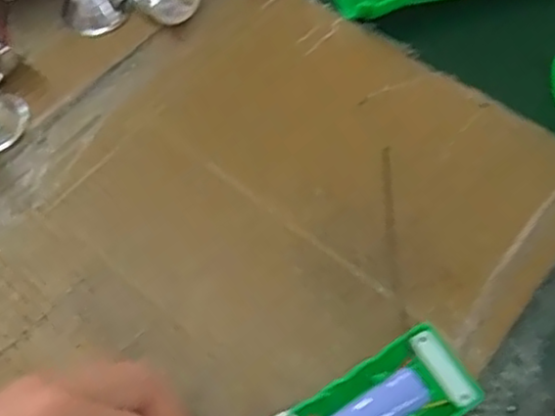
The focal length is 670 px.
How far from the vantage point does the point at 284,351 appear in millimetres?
328

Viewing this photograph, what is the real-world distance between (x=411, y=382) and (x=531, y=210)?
0.12 metres

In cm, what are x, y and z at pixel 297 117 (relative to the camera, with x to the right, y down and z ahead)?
(1.1, -5.2, 38.3)

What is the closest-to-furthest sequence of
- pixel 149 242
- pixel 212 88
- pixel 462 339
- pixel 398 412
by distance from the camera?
1. pixel 398 412
2. pixel 462 339
3. pixel 149 242
4. pixel 212 88

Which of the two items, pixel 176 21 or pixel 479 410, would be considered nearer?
pixel 479 410

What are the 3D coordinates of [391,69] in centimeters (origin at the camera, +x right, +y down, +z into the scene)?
(6.7, -8.1, 39.3)

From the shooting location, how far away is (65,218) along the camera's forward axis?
0.37 metres

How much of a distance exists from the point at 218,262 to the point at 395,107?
134 millimetres

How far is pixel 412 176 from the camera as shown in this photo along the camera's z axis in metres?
0.36

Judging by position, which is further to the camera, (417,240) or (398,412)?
(417,240)

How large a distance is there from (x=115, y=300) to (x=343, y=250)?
118 millimetres

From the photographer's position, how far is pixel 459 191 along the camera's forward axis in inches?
13.90

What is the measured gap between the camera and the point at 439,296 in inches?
13.01

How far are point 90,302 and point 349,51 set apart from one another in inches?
8.15

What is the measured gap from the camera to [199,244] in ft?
1.16

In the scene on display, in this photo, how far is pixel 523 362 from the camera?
319 mm

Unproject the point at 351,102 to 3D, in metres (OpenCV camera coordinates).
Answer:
(0.043, -0.061, 0.386)

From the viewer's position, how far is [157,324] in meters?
0.34

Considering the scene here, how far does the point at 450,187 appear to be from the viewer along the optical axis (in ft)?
1.16

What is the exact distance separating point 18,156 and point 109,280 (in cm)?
9.5

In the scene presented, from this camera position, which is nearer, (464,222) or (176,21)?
(464,222)

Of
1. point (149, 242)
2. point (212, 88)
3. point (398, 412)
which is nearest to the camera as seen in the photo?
point (398, 412)

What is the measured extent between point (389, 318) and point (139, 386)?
0.12 meters
